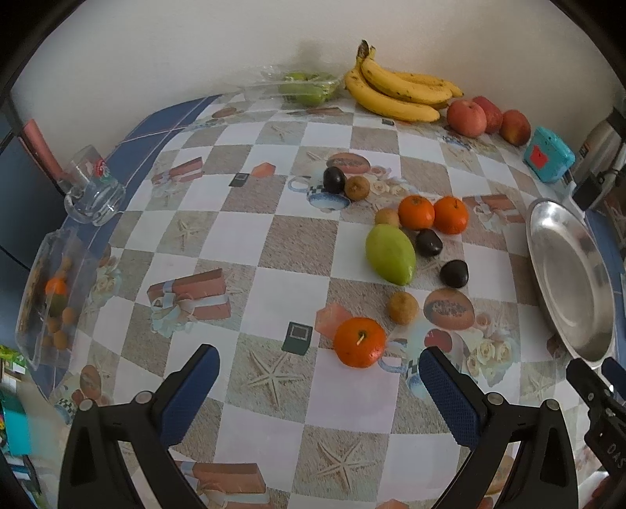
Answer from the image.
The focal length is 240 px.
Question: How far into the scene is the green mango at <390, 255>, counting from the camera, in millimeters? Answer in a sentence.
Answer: The camera sees the green mango at <390, 255> at a depth of 177 mm.

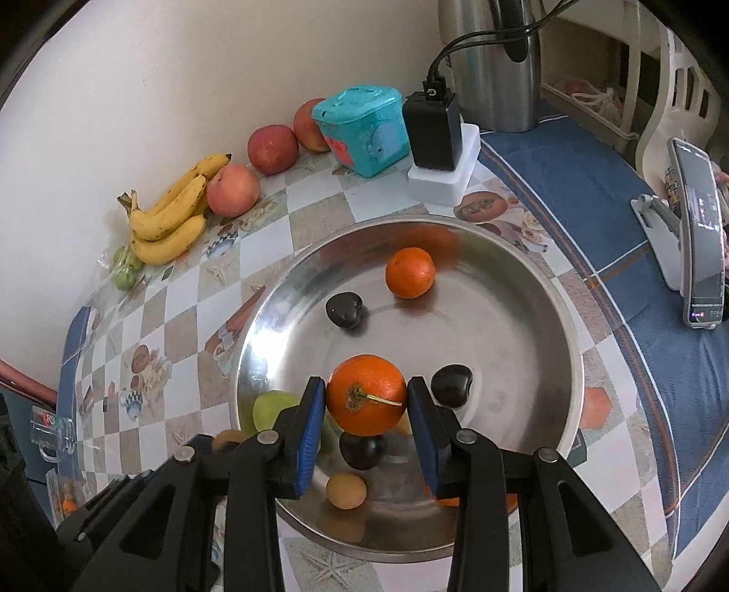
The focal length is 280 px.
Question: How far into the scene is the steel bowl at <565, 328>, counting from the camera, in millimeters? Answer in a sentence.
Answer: The camera sees the steel bowl at <565, 328> at a depth of 133 mm.

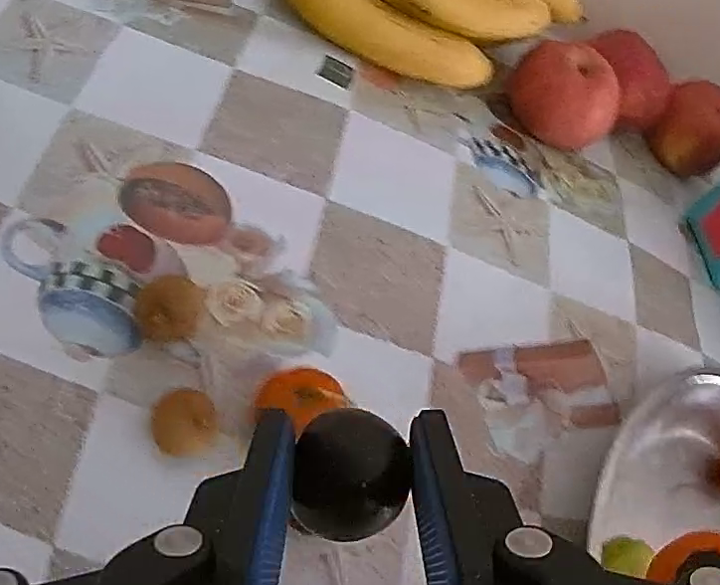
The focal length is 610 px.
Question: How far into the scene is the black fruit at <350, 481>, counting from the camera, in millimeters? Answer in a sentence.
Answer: The camera sees the black fruit at <350, 481> at a depth of 111 mm.

